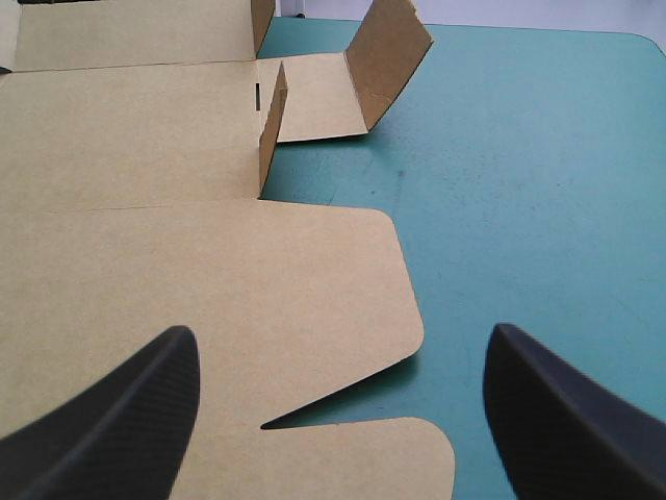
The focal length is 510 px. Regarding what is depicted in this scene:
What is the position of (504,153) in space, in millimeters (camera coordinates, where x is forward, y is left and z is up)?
(477, -160, 67)

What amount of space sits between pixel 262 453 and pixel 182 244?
0.166 m

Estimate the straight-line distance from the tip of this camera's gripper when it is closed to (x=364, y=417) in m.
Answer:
0.174

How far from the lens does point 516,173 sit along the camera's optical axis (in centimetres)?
45.6

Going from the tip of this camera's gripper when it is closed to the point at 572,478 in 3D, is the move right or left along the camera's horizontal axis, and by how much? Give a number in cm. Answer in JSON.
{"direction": "right", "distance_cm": 3.7}

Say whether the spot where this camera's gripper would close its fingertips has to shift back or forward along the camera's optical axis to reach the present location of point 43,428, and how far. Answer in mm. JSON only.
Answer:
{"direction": "back", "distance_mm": 45}

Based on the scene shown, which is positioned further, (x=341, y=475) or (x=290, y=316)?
(x=290, y=316)

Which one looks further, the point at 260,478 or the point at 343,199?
the point at 343,199

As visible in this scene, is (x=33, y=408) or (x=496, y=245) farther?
(x=496, y=245)

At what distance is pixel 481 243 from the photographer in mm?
387

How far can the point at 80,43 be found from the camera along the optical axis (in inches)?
22.74

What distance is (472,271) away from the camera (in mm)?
365

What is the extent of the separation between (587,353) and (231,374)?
0.704 feet

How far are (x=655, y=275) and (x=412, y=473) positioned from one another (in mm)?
239

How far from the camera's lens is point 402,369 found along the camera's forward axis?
30.4 cm

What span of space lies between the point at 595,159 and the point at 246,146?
0.321m

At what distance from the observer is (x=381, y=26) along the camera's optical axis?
20.60 inches

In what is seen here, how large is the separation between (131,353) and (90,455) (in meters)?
0.243

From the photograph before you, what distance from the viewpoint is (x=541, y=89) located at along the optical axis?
574mm

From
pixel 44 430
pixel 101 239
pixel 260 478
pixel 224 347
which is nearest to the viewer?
pixel 44 430

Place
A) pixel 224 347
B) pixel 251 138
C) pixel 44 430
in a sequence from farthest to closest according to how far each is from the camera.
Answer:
pixel 251 138, pixel 224 347, pixel 44 430

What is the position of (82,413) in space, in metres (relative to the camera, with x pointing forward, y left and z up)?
(0.082, 0.039, -0.030)

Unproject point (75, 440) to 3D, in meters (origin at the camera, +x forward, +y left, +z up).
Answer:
(0.074, 0.037, -0.031)

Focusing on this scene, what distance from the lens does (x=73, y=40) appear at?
22.75 inches

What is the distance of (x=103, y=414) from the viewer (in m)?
0.081

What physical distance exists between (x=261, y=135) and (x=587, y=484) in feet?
1.372

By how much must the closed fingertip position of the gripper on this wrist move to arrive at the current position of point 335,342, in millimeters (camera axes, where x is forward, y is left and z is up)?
(190, -1, -39)
